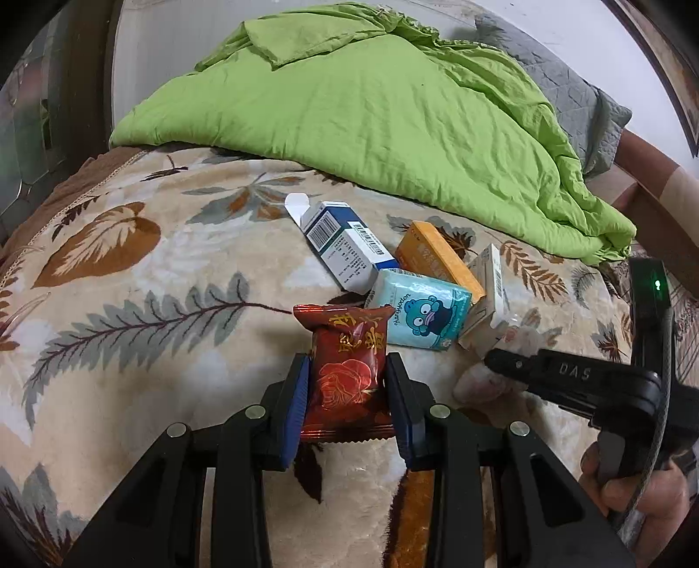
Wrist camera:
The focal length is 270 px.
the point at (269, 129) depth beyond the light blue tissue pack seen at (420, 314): 16 centimeters.
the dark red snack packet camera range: 11 centimeters.
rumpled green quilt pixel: (371, 110)
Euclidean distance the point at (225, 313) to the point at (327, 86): 40 centimeters.
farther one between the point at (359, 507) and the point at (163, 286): The point at (163, 286).
